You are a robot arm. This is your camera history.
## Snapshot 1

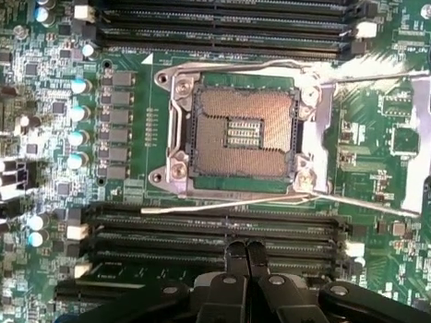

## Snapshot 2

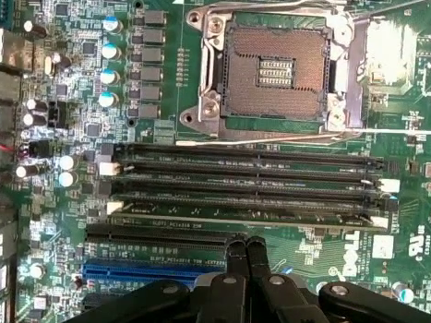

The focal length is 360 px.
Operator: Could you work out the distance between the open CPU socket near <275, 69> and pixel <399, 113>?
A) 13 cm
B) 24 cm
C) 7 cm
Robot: C)
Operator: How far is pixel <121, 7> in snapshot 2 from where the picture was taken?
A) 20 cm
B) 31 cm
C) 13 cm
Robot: A)
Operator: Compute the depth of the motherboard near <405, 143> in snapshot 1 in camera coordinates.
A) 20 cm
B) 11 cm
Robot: A)
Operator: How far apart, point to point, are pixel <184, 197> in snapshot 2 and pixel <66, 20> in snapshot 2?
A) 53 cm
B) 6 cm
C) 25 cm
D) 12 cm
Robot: D)
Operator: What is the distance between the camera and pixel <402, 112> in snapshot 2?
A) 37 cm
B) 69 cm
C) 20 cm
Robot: C)
